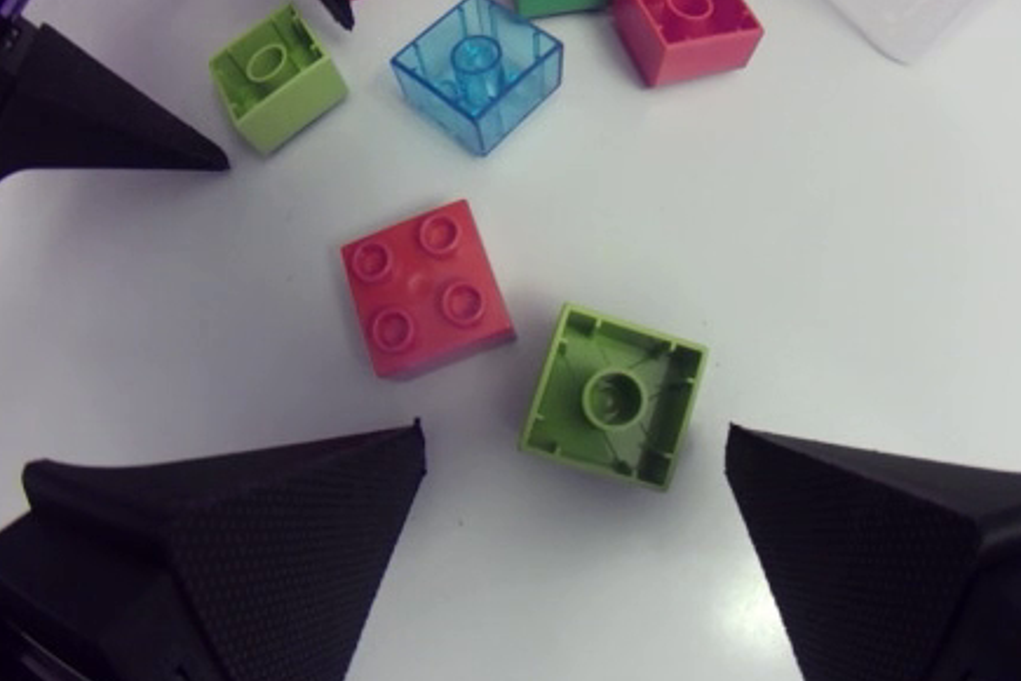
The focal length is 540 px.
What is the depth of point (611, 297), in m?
0.13
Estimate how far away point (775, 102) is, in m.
0.15
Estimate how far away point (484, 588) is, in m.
0.12
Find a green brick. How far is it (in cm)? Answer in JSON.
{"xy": [616, 390], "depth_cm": 11.1}
